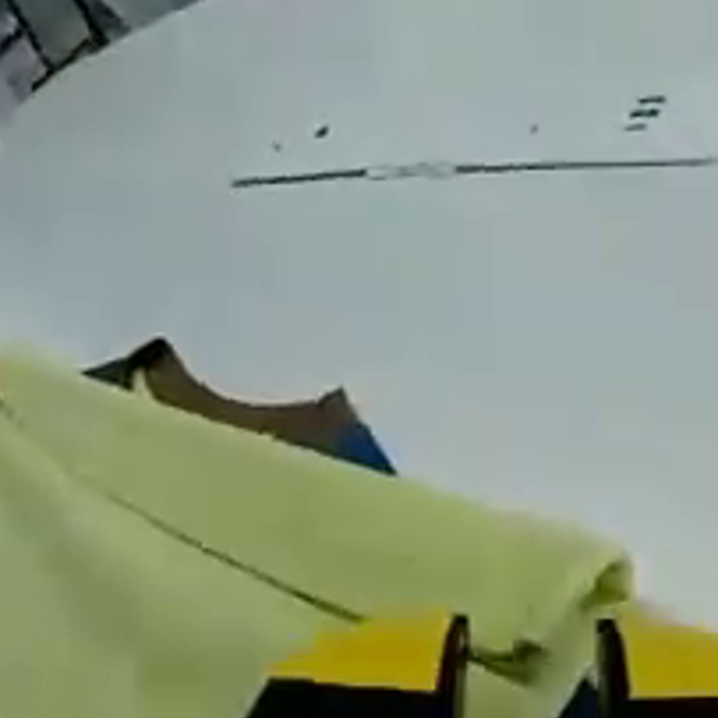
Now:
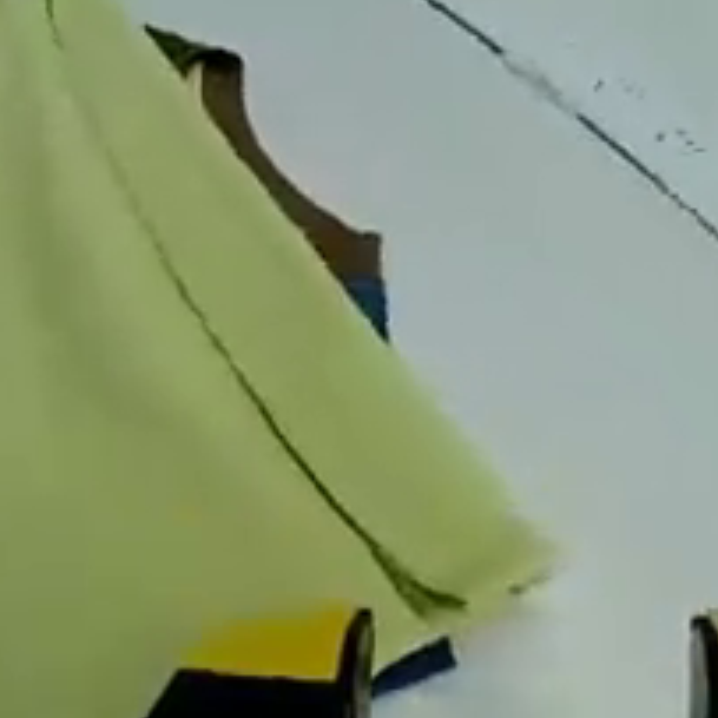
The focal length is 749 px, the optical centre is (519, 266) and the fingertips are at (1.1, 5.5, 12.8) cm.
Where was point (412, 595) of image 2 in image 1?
[502, 668]
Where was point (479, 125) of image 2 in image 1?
[385, 241]
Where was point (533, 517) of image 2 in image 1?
[571, 524]
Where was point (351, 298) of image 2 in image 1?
[338, 458]
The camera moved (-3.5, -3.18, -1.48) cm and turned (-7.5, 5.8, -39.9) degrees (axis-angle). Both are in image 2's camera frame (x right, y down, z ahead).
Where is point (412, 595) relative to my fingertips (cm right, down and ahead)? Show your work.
In image 1: (502, 668)
Lens distortion: too large to triangulate
Depth ≈ 15.4 cm
Right of the camera ≈ -2.4 cm
Down from the camera ≈ 7.3 cm
From the fingertips = (right, down, depth) - fingertips = (-2.4, 7.3, 15.4) - (1.1, 5.5, 12.8) = (-3.5, 1.8, 2.6) cm
Is that point where the fingertips would close? no
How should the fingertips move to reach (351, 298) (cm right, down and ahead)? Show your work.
In image 1: (338, 458)
Lens distortion: small
Without the rotation = (338, 458) rotated by (7.5, -5.8, 39.9) degrees = (213, 180)
Shift in x = 213 - 351 = -138 px
Pixels from centre = 213 - 519 = -306 px
Depth = (focal length · move right - pixels from centre · move ahead) / shift = (749 · (-3.5) - (-306) · (-1.48)) / (-138) = (-2621.5 - 452.88) / (-138) = -3074.38 / (-138) = 22.3 cm
Right of the camera = (x - centre x) · depth / focal length = (351 - 519) · 22.3 / 749 = -5.0 cm
Down from the camera = (y - centre y) · depth / focal length = (298 - 266) · 22.3 / 749 = 1.0 cm
From the fingertips = (right, down, depth) - fingertips = (-5.0, 1.0, 22.3) - (1.1, 5.5, 12.8) = (-6.1, -4.5, 9.5) cm
Is that point where the fingertips would close? no
